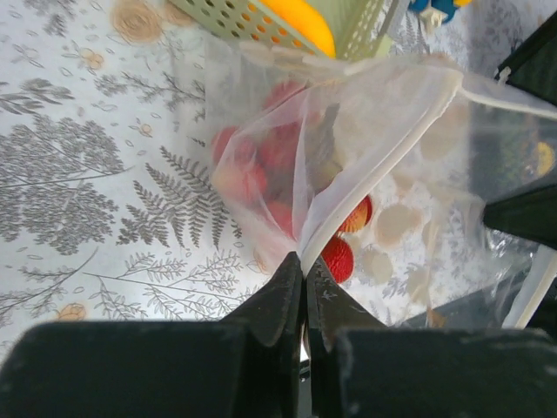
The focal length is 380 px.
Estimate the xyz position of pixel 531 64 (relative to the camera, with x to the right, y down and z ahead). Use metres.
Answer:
(0.324, -0.185, 0.451)

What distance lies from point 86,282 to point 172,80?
18.5 cm

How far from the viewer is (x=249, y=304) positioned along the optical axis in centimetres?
9.2

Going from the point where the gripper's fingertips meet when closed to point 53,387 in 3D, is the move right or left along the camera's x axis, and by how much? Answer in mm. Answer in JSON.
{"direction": "left", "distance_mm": 29}

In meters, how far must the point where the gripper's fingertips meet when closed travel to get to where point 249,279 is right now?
0.217

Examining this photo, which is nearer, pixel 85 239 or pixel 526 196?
pixel 526 196

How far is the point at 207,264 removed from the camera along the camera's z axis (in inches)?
13.51

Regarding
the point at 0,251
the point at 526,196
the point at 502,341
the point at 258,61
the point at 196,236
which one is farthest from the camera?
the point at 258,61

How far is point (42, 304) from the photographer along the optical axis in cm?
29.1

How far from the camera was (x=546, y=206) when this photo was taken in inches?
6.43

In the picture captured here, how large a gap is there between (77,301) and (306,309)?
0.263m

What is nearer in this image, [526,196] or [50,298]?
[526,196]

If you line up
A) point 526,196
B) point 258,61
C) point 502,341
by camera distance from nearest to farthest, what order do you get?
point 502,341, point 526,196, point 258,61

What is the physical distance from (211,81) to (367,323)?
0.322 meters

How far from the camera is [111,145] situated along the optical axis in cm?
31.8

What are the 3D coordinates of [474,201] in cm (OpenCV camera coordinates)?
(10.3, -0.4, 18.8)

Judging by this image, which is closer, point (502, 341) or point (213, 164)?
point (502, 341)

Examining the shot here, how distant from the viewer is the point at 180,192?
0.338 metres

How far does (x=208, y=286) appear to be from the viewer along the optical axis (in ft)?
1.121

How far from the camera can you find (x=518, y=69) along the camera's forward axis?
1.486ft

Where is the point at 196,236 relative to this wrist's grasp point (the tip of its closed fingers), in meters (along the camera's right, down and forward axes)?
(-0.083, 0.004, 0.192)

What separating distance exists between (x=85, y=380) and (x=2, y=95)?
1.095ft

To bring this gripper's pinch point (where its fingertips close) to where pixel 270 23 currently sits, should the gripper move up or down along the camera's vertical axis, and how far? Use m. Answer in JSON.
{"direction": "up", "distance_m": 0.168}

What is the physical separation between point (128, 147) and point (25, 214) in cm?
8.9

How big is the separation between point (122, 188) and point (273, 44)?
17.7 centimetres

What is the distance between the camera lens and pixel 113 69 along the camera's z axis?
323 millimetres

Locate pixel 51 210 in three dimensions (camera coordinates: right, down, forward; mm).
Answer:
(-172, 1, 298)
